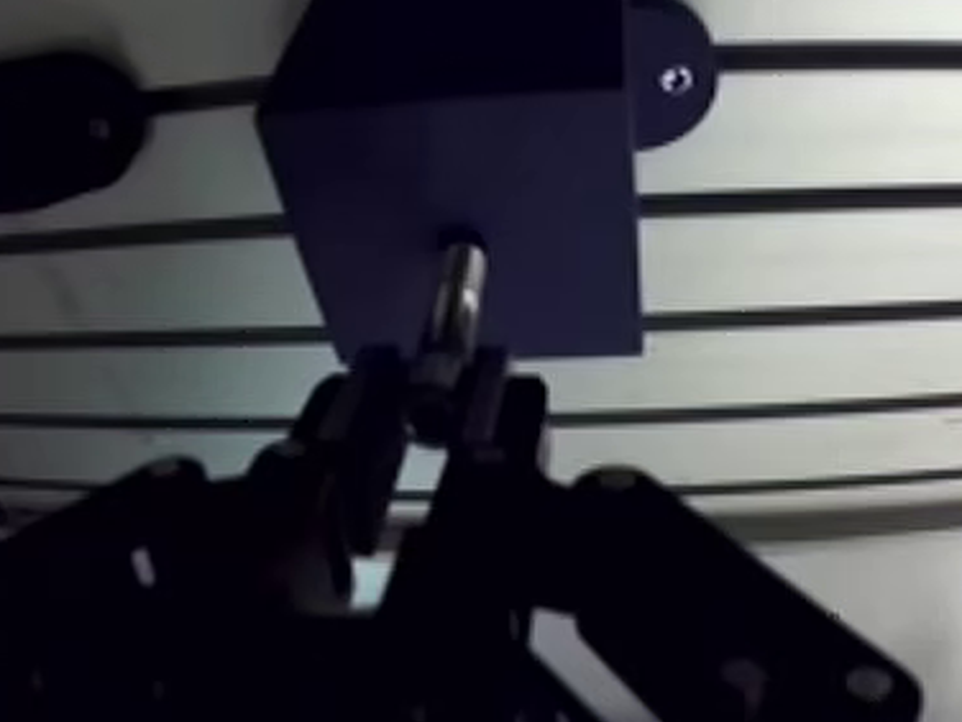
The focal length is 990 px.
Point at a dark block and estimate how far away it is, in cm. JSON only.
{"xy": [446, 116], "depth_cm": 18.4}
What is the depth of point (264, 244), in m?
0.301
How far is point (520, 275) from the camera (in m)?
0.212
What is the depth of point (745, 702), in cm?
9.4
